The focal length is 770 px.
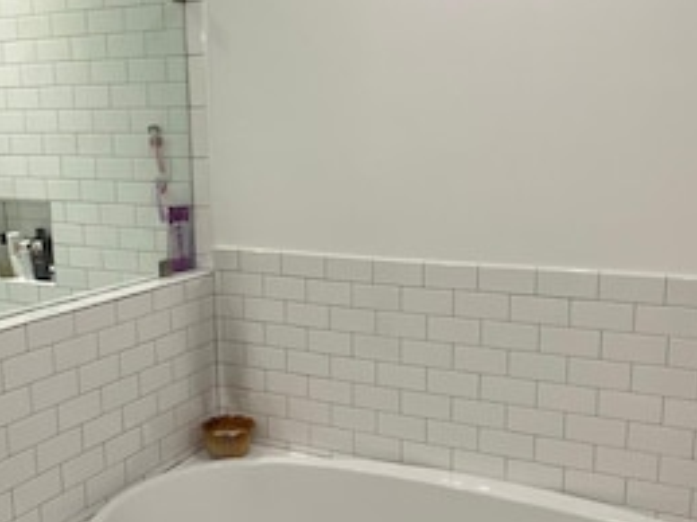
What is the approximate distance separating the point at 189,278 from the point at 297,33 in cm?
79

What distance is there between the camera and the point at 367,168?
2.17 meters

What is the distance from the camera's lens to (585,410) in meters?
2.01

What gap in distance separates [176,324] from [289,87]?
0.77 m

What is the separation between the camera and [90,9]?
238 cm

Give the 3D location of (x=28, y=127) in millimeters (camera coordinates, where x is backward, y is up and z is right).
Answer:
(-2433, 423, -1027)

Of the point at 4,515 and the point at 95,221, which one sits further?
the point at 95,221

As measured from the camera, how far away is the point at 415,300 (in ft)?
7.08

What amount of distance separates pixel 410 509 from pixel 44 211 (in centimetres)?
144

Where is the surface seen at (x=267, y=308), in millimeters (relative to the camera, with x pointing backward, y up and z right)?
(-2370, -149, -254)

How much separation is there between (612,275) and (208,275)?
3.93ft

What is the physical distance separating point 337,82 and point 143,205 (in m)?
0.74

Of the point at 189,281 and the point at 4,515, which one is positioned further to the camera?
the point at 189,281

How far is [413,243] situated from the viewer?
2.15 metres

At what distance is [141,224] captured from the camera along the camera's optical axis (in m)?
2.39

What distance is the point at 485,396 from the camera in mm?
2117

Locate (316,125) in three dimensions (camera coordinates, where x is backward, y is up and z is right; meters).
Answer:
(-2.21, 0.39, -0.10)

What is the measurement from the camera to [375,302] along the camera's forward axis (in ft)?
7.25

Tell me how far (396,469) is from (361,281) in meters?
0.54

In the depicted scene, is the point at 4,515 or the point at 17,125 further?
the point at 17,125

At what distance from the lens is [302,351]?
2345 mm
